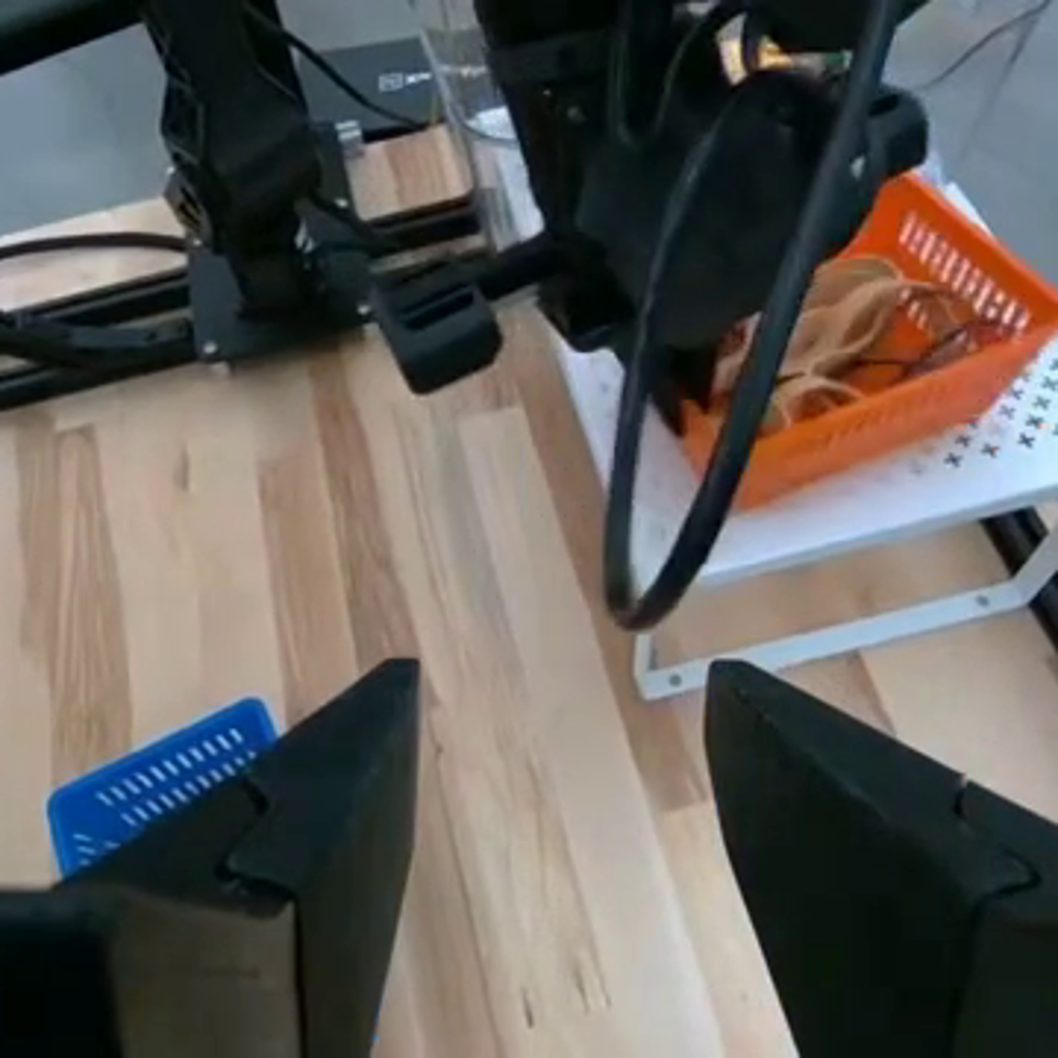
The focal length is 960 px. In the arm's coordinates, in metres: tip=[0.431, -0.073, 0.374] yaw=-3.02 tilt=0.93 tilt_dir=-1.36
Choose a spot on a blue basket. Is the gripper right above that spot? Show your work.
Blue basket: pixel (157, 780)
Spot straight below the gripper: (594, 1031)
Gap right in the image ≈ -0.209 m
Gap up in the image ≈ 0.108 m
Image right, in the arm's axes = (cos(yaw), sin(yaw)) = (cos(-3.02), sin(-3.02)) = (-0.993, -0.121)
Image up, in the arm's axes = (-sin(yaw), cos(yaw)) = (0.121, -0.993)
Move = gap right × image right + gap up × image up = -0.209 × (-0.993, -0.121) + 0.108 × (0.121, -0.993) = (0.221, -0.082) m
New position = tip + move = (0.431, -0.073) + (0.221, -0.082) = (0.652, -0.155) m
Length of the move = √(0.221² + (-0.082)²) = 0.236 m
Lined up (within 0.02 m)? 0.236 ≥ 0.02, so no
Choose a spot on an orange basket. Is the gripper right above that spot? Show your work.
Orange basket: pixel (915, 233)
Spot straight below the gripper: (594, 1031)
Gap right in the image ≈ 0.164 m
Gap up in the image ≈ 0.304 m
Image right, in the arm's axes = (cos(yaw), sin(yaw)) = (cos(-3.02), sin(-3.02)) = (-0.993, -0.121)
Image up, in the arm's axes = (-sin(yaw), cos(yaw)) = (0.121, -0.993)
Move = gap right × image right + gap up × image up = 0.164 × (-0.993, -0.121) + 0.304 × (0.121, -0.993) = (-0.126, -0.322) m
New position = tip + move = (0.431, -0.073) + (-0.126, -0.322) = (0.305, -0.395) m
Length of the move = √((-0.126)² + (-0.322)²) = 0.346 m
Lined up (within 0.02 m)? 0.346 ≥ 0.02, so no
